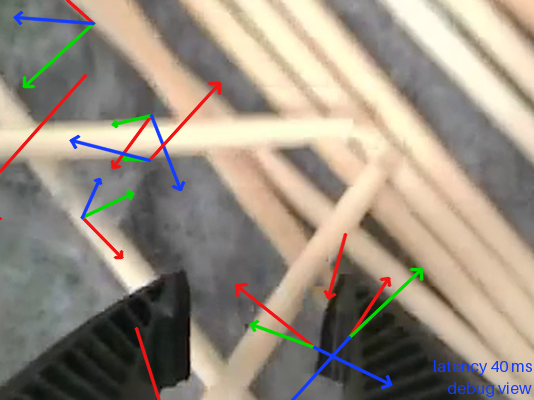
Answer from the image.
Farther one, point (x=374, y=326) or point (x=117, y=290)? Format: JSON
{"result": "point (x=117, y=290)"}
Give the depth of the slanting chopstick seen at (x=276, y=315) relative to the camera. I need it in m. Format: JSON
{"result_m": 0.139}
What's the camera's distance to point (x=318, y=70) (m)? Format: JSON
{"result_m": 0.134}
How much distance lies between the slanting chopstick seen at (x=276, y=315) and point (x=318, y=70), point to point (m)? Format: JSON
{"result_m": 0.048}
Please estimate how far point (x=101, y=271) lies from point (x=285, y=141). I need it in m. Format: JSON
{"result_m": 0.046}
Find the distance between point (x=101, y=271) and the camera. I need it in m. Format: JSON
{"result_m": 0.143}
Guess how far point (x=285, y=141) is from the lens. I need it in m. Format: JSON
{"result_m": 0.136}
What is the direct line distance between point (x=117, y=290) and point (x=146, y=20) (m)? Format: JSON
{"result_m": 0.054}
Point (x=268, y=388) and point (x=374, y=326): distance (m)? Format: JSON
{"result_m": 0.036}
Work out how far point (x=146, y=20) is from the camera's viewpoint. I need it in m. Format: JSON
{"result_m": 0.136}
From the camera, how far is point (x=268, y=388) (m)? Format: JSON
{"result_m": 0.143}
